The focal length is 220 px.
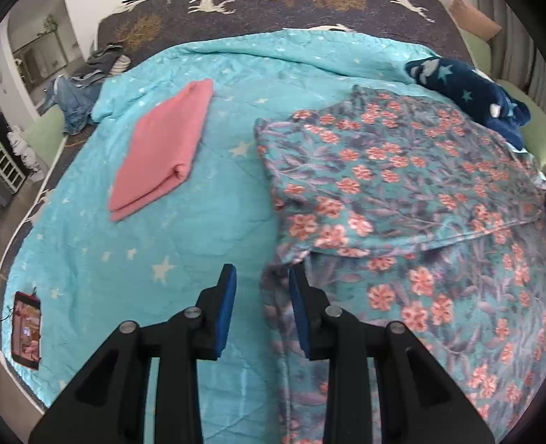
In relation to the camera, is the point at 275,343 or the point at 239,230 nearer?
the point at 275,343

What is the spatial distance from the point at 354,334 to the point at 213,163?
21.2 cm

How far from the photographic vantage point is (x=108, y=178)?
13.93 inches

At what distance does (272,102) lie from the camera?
0.900 ft

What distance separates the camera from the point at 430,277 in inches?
4.14

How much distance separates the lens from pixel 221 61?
0.525 meters

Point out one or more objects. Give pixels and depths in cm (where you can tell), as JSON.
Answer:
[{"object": "turquoise star bedspread", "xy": [130, 259], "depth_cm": 19.9}, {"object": "folded pink cloth", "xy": [162, 149], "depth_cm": 26.3}, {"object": "phone", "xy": [25, 330]}, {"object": "floral teal garment", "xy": [395, 177], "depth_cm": 15.6}]

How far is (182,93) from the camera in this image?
1.106 ft

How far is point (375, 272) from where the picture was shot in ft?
0.382

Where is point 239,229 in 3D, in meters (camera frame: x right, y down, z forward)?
(-0.025, 0.006, 0.163)

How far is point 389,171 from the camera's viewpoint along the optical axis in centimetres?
16.1

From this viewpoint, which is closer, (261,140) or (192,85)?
(261,140)

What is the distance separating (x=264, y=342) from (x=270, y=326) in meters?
0.011

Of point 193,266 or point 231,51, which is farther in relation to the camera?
point 231,51

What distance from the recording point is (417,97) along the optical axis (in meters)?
0.258

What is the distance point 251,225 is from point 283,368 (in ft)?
0.334

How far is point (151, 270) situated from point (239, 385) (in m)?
0.124

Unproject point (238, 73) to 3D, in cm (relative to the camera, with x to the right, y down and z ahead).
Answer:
(-9.3, -41.6, 50.2)
